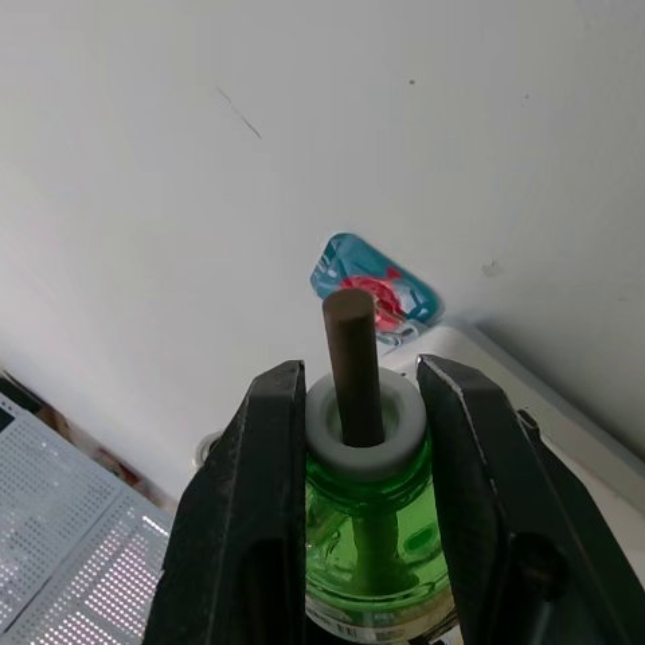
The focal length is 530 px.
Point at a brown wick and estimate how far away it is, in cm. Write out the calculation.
Position in the image: (348, 355)
Opposite edges: (347, 288), (358, 446)
Size in pixels = sqrt((358 - 347)**2 + (446 - 288)**2) = 158 px
Actual size ~ 2.6 cm
Distance from the camera = focal length * actual size / size in pixels = 530 * 2.6 / 158 = 8.7 cm
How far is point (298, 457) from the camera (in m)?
0.070
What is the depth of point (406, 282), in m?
0.307
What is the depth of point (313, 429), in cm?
8.5
